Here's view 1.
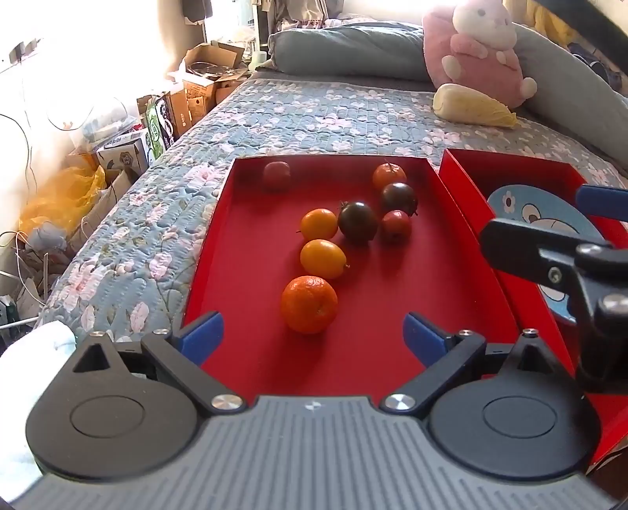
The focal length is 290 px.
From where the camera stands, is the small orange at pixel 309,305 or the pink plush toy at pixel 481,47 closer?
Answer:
The small orange
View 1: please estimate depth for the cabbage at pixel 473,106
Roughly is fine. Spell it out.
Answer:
Forty-nine centimetres
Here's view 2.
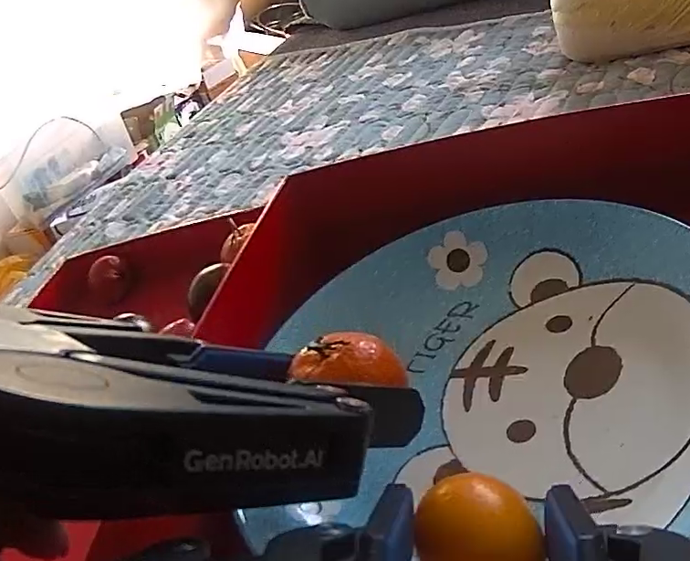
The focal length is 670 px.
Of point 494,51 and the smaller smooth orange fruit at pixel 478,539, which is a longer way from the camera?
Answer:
Point 494,51
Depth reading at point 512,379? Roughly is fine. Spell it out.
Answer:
Twenty-six centimetres
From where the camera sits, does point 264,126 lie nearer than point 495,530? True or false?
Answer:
False
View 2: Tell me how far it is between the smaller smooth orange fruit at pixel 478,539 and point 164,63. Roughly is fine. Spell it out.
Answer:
Two hundred five centimetres
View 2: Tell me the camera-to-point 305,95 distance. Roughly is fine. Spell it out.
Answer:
Seventy-three centimetres
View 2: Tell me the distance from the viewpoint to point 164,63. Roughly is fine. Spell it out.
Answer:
One hundred ninety-six centimetres
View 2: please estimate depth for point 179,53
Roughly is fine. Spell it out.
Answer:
Two hundred one centimetres
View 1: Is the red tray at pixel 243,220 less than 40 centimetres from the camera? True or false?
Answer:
True
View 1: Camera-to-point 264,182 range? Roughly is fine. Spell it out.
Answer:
Thirty-three centimetres
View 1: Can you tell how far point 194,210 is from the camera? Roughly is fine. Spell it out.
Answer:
Thirty-two centimetres
